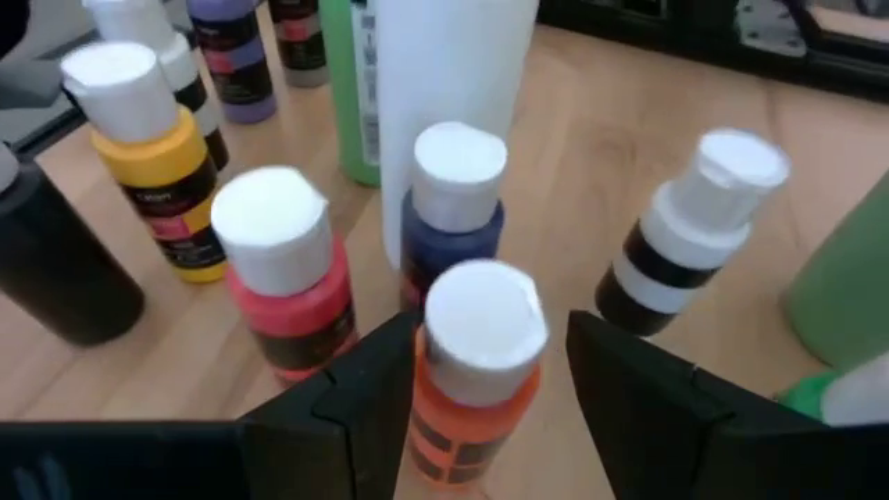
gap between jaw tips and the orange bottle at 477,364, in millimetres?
about 21 mm

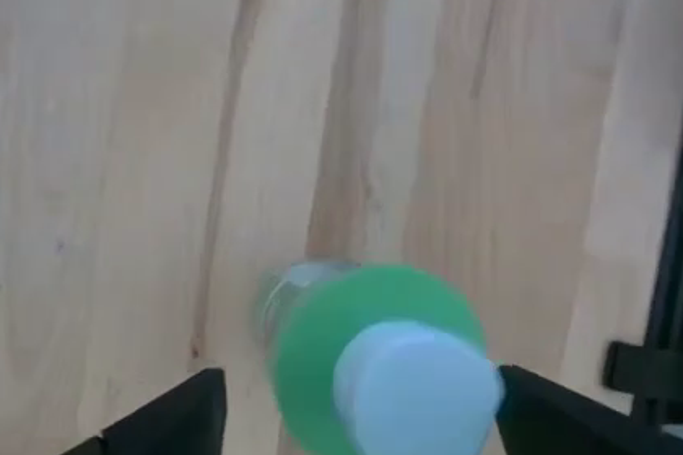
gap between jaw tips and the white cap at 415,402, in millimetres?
about 22 mm

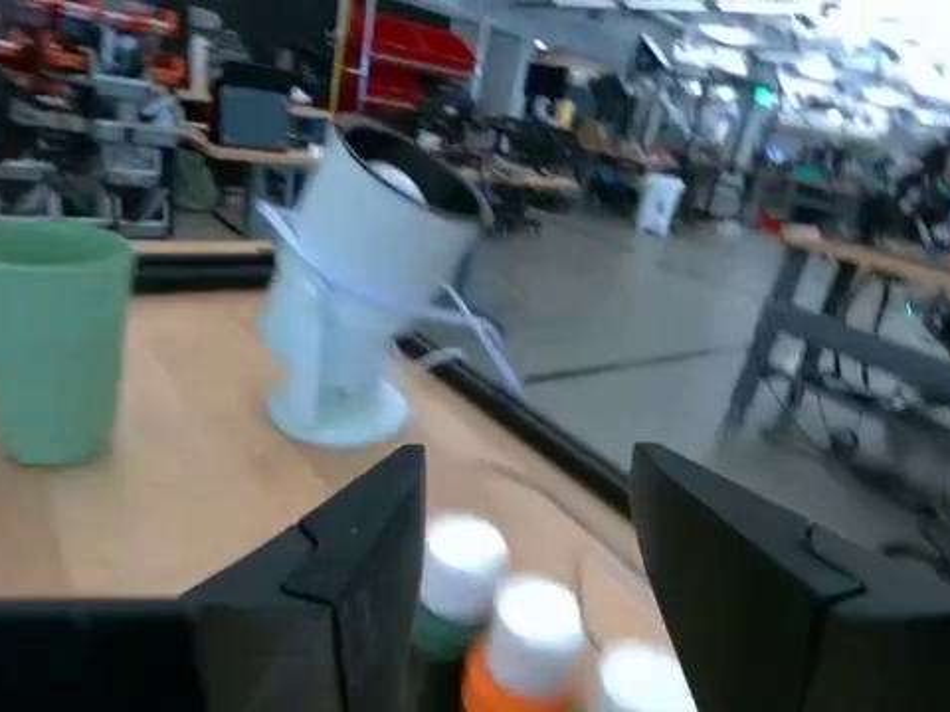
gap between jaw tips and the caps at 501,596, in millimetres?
about 94 mm

